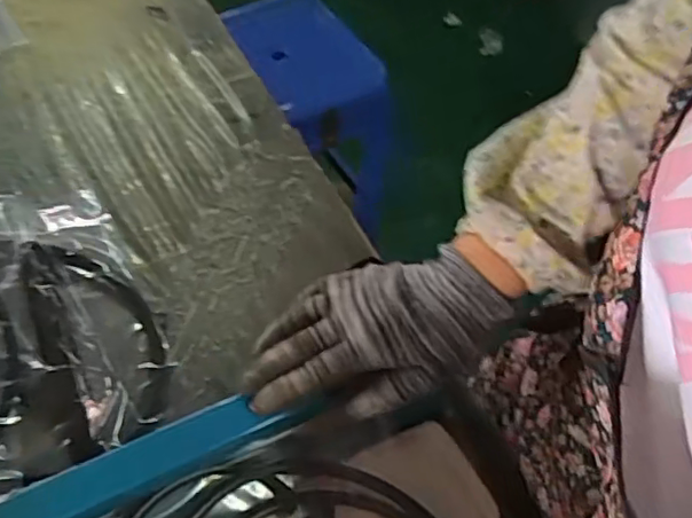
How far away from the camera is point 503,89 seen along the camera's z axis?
199.0 cm

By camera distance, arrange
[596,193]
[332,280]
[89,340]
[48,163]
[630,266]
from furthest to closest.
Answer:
[48,163]
[89,340]
[332,280]
[596,193]
[630,266]

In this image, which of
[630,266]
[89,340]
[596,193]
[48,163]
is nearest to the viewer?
[630,266]

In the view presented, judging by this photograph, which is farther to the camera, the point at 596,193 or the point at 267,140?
the point at 267,140

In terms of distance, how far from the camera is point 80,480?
1.180ft

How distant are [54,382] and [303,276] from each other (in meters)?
0.240

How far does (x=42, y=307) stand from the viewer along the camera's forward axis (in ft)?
1.662

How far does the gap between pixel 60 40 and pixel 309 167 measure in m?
0.362

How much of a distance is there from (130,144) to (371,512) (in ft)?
1.470

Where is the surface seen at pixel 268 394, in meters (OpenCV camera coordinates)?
(-0.048, 0.083, 0.387)

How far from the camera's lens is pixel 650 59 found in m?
0.376

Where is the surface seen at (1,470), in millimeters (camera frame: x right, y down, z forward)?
(-251, 155, 429)

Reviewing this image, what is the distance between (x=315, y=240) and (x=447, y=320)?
25.2 cm

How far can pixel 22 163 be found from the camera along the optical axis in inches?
24.89

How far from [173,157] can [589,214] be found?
421mm

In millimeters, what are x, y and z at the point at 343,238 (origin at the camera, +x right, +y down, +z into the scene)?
(-6, -19, 635)

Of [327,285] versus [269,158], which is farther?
[269,158]

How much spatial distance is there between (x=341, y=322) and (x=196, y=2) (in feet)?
1.891

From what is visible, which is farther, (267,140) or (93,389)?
(267,140)

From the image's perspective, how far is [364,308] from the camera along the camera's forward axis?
41.2 cm

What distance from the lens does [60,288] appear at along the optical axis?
527 millimetres

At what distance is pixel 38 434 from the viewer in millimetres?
461

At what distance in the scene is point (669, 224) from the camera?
9.23 inches
